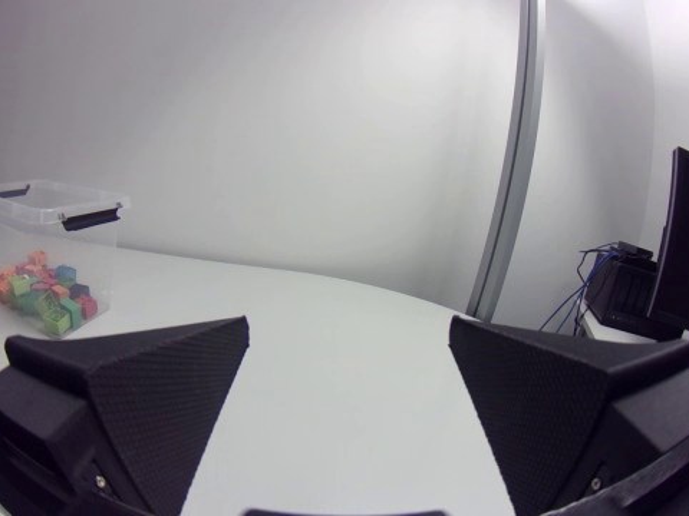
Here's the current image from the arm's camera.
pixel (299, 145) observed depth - 74.5 centimeters
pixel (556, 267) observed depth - 105.2 centimeters
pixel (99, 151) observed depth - 62.4 centimeters
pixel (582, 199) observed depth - 100.6 centimeters
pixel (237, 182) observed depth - 73.7 centimeters
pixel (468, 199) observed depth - 89.2 centimeters
